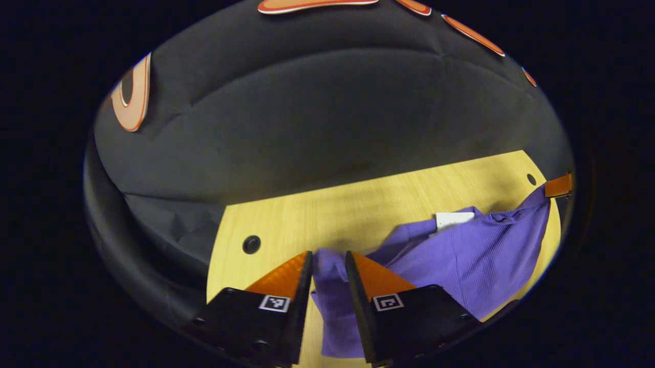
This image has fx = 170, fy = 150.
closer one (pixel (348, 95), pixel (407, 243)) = pixel (348, 95)
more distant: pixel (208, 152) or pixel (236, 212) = pixel (236, 212)
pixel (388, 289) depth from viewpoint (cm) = 7.4
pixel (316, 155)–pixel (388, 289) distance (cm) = 25.1
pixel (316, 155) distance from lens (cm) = 28.1
